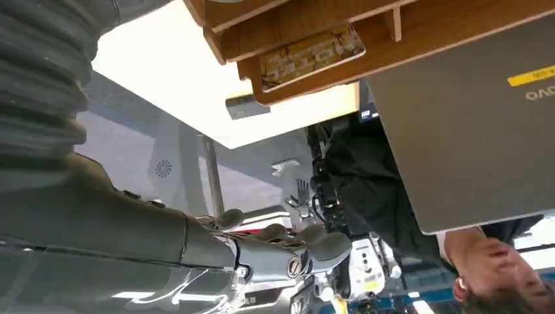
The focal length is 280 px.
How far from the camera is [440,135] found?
1.024ft

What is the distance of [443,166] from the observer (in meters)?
0.299

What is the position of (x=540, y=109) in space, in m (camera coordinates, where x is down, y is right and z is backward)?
(-0.051, 0.271, -0.290)

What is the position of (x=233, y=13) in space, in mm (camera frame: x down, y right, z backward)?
(-80, -25, -155)

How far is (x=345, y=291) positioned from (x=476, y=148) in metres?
1.731

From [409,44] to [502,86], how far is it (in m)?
0.219

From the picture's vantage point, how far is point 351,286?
5.799ft

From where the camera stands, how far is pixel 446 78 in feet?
1.091

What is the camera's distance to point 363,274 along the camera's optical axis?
1789 millimetres

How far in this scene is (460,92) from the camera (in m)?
0.322

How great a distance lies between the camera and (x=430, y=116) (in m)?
0.322

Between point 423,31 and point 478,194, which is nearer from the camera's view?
point 423,31

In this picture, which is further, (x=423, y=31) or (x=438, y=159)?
(x=438, y=159)

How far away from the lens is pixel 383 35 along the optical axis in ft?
0.586

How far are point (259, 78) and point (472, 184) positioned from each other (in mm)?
243

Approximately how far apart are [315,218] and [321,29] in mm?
1910

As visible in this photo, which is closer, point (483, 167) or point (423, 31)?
point (423, 31)
